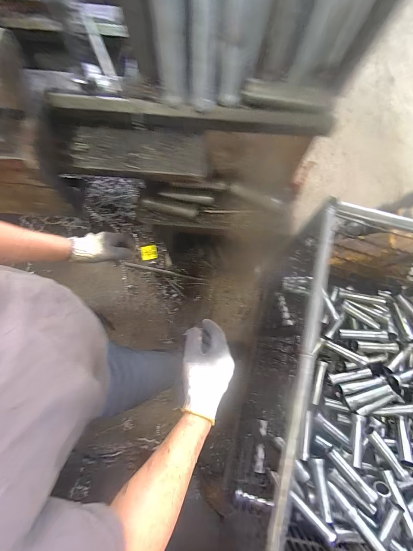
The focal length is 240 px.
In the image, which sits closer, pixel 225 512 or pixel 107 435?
pixel 225 512

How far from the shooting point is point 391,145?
61.77 inches

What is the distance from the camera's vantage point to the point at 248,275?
4.172 ft

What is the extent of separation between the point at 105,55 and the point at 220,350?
26.72 inches

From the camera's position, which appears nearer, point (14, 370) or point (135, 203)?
point (14, 370)

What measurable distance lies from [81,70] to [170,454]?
0.759m

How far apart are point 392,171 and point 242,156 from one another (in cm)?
136.0

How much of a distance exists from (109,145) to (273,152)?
43.1 cm

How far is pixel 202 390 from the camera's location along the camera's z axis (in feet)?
1.166

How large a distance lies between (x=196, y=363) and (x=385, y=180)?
175.3 centimetres

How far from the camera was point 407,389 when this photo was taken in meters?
1.012

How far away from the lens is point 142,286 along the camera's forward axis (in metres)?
1.304

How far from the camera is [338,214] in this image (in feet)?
2.337

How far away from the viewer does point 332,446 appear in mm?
940

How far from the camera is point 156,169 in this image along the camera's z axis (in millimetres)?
603

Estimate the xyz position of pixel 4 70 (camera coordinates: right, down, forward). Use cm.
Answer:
(-32.8, -33.1, 40.4)

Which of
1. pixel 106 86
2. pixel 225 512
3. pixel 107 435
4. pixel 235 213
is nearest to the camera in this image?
pixel 106 86

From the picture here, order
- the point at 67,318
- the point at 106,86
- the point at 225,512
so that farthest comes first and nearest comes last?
the point at 225,512, the point at 106,86, the point at 67,318

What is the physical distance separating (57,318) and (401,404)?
1.283 metres

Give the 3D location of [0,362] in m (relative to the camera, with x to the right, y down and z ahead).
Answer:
(-0.181, 0.077, 0.213)

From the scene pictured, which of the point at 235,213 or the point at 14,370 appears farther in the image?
the point at 235,213

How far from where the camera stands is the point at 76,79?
0.550 metres

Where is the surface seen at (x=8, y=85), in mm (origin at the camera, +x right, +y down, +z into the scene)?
(-327, -313, 412)
